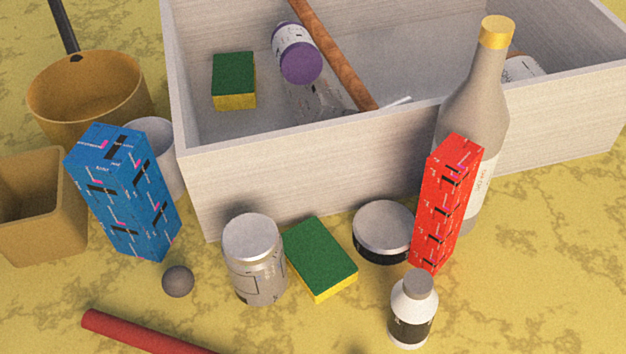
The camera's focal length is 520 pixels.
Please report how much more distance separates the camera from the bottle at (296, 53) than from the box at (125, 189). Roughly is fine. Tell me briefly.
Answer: The bottle at (296, 53) sits 5 inches further back.
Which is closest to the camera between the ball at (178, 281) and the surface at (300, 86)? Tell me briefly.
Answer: Pretty sure it's the ball at (178, 281).
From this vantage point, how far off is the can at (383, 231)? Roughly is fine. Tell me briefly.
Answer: Looks like 26 inches.
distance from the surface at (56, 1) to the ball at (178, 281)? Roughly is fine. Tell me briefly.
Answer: Roughly 22 inches in a straight line.
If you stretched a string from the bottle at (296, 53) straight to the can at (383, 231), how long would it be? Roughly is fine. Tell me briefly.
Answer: ~10 inches
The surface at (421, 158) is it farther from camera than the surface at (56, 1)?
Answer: No.
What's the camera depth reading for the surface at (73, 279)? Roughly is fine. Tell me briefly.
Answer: Roughly 27 inches from the viewpoint.
